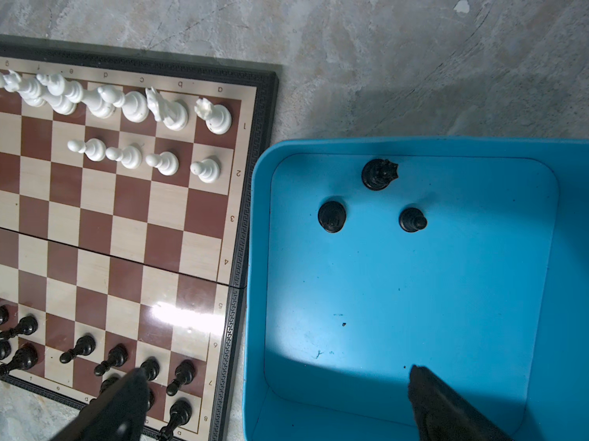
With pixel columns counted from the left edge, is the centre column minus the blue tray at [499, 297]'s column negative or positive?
Negative
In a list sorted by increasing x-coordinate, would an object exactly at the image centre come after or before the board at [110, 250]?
After
